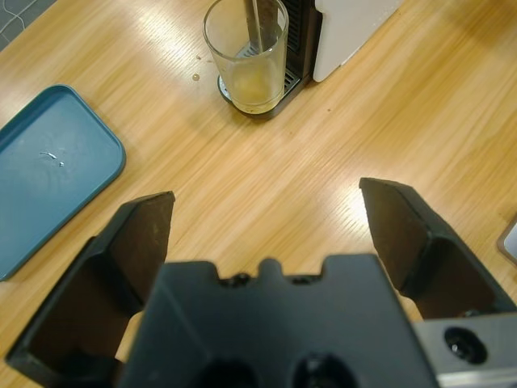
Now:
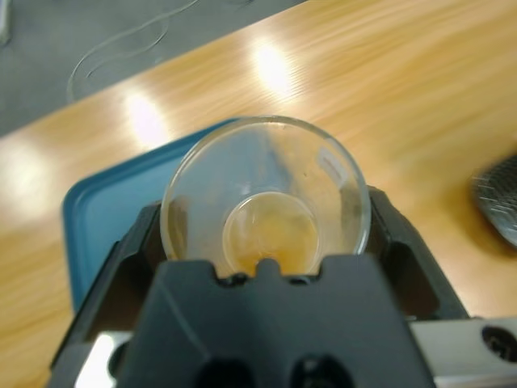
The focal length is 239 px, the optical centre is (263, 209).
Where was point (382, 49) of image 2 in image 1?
out of view
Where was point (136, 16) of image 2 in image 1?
out of view
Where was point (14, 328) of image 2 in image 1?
out of view
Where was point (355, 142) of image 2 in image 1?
[146, 79]
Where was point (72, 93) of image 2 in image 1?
out of view
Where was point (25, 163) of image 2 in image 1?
out of view
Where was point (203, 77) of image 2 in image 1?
[19, 68]
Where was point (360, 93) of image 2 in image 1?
[143, 39]
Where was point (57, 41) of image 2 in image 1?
out of view
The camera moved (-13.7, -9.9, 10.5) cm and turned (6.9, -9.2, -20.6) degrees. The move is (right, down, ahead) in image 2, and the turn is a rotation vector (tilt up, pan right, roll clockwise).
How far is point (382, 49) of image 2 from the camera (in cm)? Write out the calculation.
Same point in image 1: out of view, so can't triangulate
Estimated depth: about 29.4 cm
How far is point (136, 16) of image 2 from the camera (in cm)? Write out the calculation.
Same point in image 1: out of view, so can't triangulate
Estimated depth: about 163.1 cm
